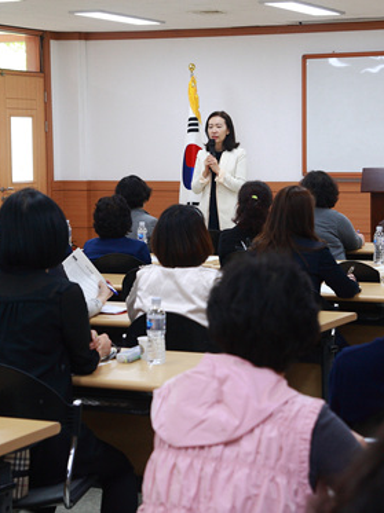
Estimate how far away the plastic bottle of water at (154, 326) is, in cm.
331.8
